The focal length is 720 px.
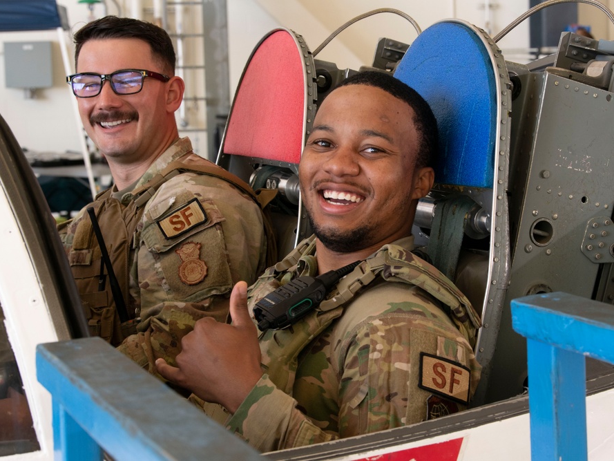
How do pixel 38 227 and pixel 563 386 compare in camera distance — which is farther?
pixel 38 227

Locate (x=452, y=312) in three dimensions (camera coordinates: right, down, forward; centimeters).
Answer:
(25, 14, 122)

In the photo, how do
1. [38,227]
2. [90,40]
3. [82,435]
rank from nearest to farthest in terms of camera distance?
[82,435], [38,227], [90,40]

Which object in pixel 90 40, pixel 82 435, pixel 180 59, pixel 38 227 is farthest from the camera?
pixel 180 59

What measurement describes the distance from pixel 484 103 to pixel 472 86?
2.2 inches

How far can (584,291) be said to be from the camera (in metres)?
1.49

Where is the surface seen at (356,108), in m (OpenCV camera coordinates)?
(0.09, -0.23, 1.37)

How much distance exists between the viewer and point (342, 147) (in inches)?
54.1

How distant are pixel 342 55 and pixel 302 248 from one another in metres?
5.14

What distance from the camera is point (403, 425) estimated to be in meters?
1.02

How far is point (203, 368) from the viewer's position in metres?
1.14

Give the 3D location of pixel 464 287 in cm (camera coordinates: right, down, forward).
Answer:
(32, 12, 144)

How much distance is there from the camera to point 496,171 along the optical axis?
1304 mm

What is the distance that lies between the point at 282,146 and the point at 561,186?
781 mm

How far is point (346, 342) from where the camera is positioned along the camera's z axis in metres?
1.14

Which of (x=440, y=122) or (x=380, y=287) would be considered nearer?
(x=380, y=287)

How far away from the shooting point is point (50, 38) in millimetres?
6549

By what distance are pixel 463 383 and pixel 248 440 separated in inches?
13.2

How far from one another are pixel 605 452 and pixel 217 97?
5.52 meters

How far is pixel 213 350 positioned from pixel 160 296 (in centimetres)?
49

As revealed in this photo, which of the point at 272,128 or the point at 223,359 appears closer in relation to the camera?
the point at 223,359

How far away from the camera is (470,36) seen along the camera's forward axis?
141 cm

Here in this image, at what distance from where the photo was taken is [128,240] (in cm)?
173
